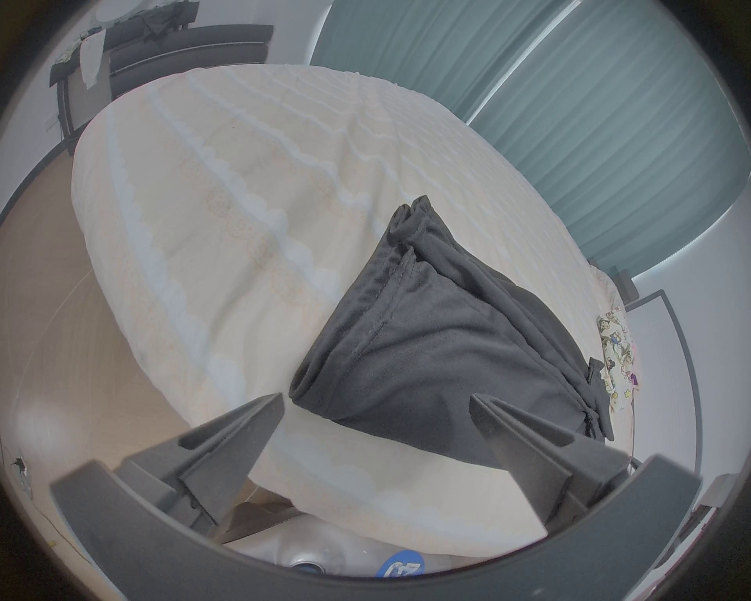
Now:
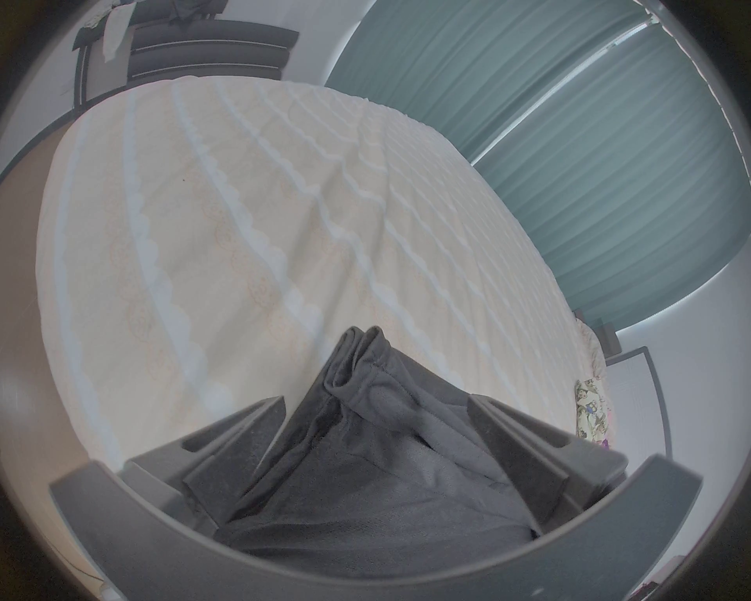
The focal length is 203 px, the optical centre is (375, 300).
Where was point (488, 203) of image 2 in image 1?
[487, 154]
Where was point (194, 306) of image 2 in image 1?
[267, 192]
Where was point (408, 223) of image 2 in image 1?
[419, 158]
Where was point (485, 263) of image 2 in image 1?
[492, 195]
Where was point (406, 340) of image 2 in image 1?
hidden
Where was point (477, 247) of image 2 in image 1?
[482, 182]
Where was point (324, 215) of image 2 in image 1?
[353, 147]
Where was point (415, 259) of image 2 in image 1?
[431, 181]
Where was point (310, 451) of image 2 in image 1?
[380, 286]
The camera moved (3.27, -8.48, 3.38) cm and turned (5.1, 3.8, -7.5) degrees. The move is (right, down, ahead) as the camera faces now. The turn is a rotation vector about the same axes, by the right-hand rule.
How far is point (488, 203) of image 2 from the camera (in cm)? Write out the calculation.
Same point in image 1: (487, 154)
Lens distortion: too large to triangulate
Depth ≈ 66.7 cm
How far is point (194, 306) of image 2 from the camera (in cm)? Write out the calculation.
Same point in image 1: (267, 192)
Lens distortion: too large to triangulate
Depth ≈ 10.1 cm
